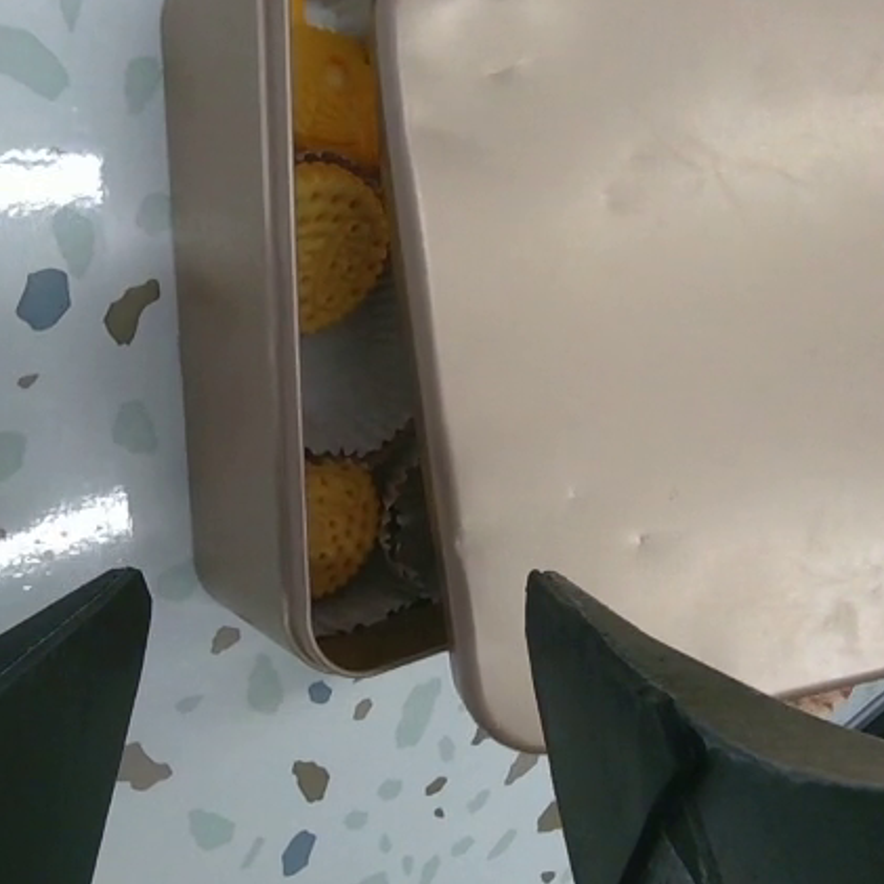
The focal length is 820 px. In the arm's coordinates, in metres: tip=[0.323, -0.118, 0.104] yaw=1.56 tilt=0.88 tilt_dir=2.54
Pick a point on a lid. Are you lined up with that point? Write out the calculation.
Lid: pixel (717, 181)
Where the gripper would land, going straight down: (151, 495)
Gap right in the picture ≈ 0.085 m
Gap up in the picture ≈ 0.077 m
Picture right, in the arm's axes = (cos(yaw), sin(yaw)) = (cos(1.56), sin(1.56)) = (0.011, 1.000)
Picture up, in the arm's axes = (-sin(yaw), cos(yaw)) = (-1.000, 0.011)
Move = gap right × picture right + gap up × picture up = 0.085 × (0.011, 1.000) + 0.077 × (-1.000, 0.011) = (-0.076, 0.086) m
Goal = tip + move = (0.323, -0.118) + (-0.076, 0.086) = (0.247, -0.032) m
Length of the move = √((-0.076)² + 0.086²) = 0.115 m
Lined up (within 0.02 m)? 0.115 ≥ 0.02, so no
